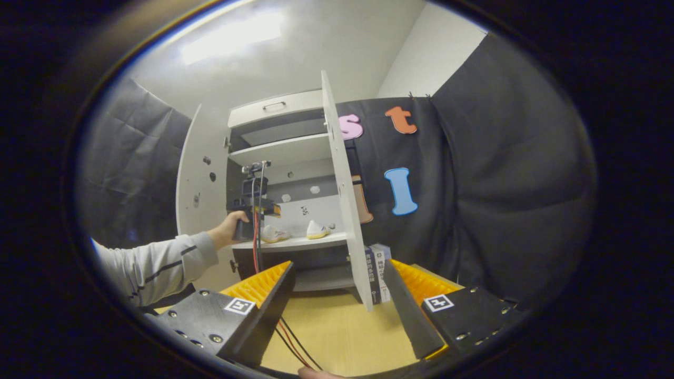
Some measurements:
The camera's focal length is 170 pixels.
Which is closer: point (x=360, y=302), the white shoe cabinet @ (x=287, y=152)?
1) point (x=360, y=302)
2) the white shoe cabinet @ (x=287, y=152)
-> 1)
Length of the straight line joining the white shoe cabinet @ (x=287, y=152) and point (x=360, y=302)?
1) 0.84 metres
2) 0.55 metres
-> 1)
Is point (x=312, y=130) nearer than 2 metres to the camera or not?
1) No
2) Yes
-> 2)
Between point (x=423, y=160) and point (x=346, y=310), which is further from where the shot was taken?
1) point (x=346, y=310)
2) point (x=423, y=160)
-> 2)
